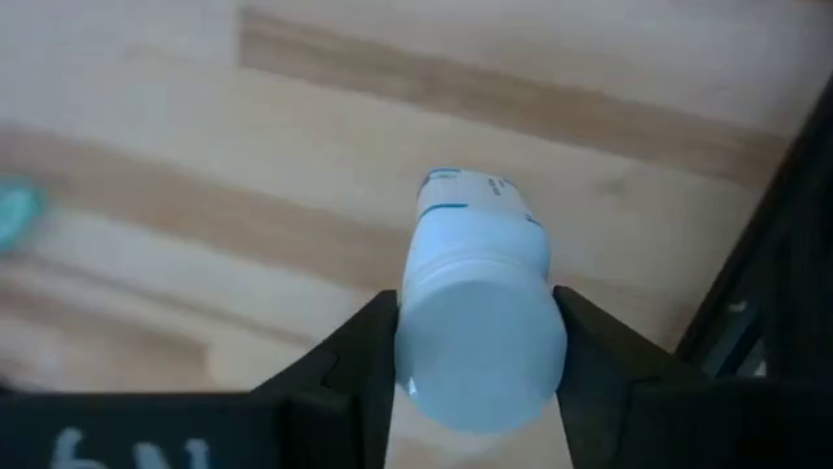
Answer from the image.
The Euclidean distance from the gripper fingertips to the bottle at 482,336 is 1.0 in.
